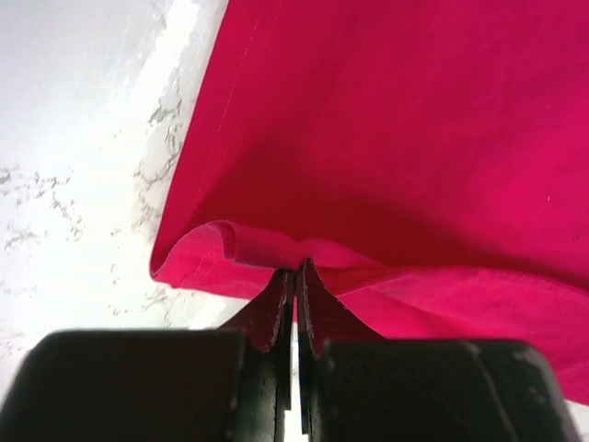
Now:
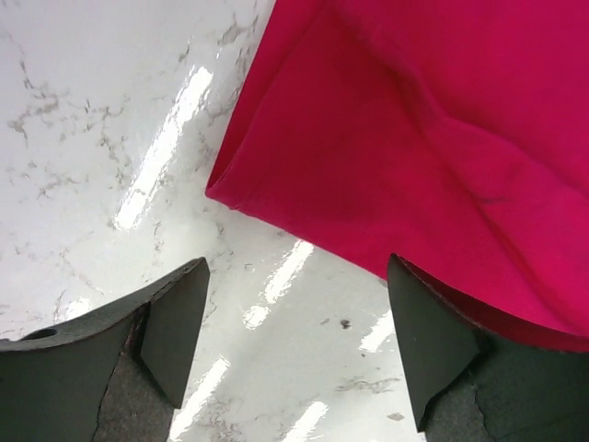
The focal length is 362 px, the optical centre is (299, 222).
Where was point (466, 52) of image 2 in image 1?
[375, 124]
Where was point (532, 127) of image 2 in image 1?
[438, 183]
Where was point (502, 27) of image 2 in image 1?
[408, 102]
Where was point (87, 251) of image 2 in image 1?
[55, 286]
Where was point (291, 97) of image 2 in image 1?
[217, 166]
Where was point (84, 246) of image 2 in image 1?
[51, 282]
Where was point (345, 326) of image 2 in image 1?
hidden
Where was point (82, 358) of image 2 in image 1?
on the gripper
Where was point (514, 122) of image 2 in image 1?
[422, 180]
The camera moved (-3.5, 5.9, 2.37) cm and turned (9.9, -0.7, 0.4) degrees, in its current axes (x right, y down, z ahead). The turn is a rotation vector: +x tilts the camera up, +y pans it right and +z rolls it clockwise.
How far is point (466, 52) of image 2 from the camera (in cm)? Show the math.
Match in image 1: (375, 124)
Lens distortion: small
Corrected for the turn = (375, 124) rotated by (-9.9, 0.7, -0.4) degrees = (377, 188)
Disparity in y = 188 − 52 = 136 px
Pixels from centre = 188 − 222 = -34 px
Depth = (focal length × move down − pixels from centre × move ahead) / disparity = (362 × 5.9 − (-34) × 2.37) / 136 = (2135.8 − (-80.58)) / 136 = 2216.38 / 136 = 16.3 cm
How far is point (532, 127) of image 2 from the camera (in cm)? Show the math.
Match in image 1: (438, 183)
Lens distortion: small
Corrected for the turn = (438, 183) rotated by (-9.9, 0.7, -0.4) degrees = (443, 245)
Disparity in y = 245 − 127 = 118 px
Pixels from centre = 245 − 222 = 23 px
Depth = (focal length × move down − pixels from centre × move ahead) / disparity = (362 × 5.9 − 23 × 2.37) / 118 = (2135.8 − 54.51) / 118 = 2081.29 / 118 = 17.6 cm
